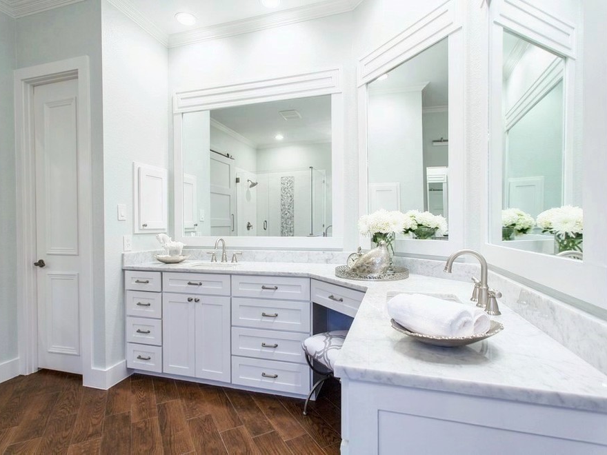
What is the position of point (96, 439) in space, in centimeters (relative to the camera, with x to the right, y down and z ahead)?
(-113, 116, 164)

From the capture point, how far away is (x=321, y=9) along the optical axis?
239 centimetres

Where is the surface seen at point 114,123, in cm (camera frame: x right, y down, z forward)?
(-141, -78, 225)

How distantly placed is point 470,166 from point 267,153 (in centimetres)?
156

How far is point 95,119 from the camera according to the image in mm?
2178

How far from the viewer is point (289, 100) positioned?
8.23 feet

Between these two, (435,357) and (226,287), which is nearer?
(435,357)

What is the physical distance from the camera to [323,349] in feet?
5.38

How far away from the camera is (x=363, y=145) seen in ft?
7.48

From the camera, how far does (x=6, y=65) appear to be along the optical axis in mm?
2321

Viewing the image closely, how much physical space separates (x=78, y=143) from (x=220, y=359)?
1.95m

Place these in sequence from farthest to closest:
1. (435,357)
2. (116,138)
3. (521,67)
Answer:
(116,138) > (521,67) > (435,357)

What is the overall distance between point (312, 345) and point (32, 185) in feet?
8.28

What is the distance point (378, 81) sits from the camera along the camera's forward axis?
7.07ft

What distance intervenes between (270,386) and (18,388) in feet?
6.05

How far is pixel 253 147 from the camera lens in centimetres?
262

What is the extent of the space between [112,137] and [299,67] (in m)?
1.55

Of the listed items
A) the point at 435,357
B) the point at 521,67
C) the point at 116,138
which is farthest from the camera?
the point at 116,138

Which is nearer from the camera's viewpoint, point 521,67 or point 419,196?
point 521,67

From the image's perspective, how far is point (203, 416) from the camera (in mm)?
1846

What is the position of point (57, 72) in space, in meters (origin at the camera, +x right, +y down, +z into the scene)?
(-1.85, -1.17, 2.26)

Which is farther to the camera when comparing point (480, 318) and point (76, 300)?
point (76, 300)

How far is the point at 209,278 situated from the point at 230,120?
4.66ft
